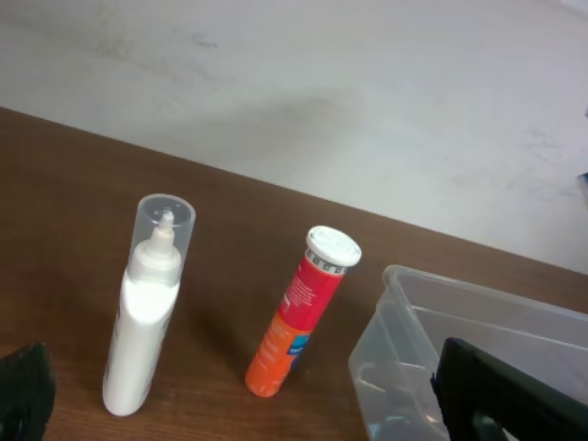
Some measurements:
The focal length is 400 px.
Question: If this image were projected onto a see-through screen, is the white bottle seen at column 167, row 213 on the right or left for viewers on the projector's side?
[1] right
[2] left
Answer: 2

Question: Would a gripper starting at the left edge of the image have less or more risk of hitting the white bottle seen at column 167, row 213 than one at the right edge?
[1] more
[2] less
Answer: 1

